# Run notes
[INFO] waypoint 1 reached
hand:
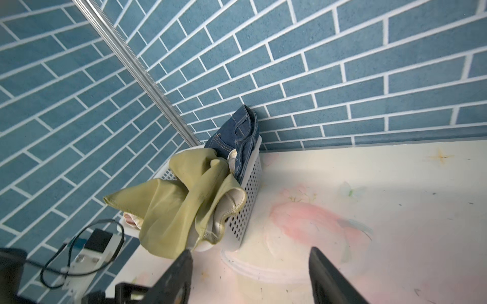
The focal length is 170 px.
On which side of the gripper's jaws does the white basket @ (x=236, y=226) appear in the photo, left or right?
Left.
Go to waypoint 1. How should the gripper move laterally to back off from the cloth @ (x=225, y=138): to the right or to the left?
Right.
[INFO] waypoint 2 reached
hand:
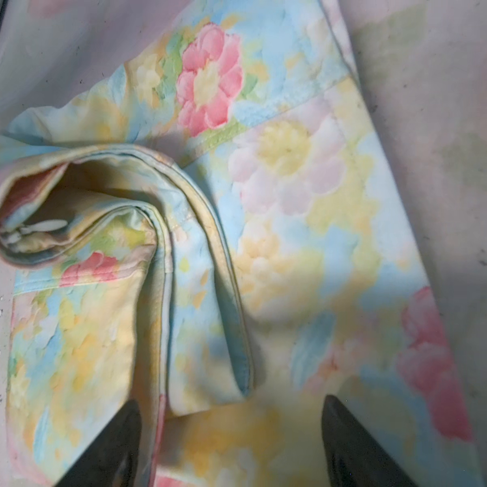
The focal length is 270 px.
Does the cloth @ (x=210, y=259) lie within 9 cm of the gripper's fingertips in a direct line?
Yes.
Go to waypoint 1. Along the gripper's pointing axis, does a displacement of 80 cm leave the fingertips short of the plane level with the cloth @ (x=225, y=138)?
No.
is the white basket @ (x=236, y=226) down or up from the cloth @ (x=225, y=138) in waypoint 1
Down.
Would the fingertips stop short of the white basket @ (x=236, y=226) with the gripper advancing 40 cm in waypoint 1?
No.
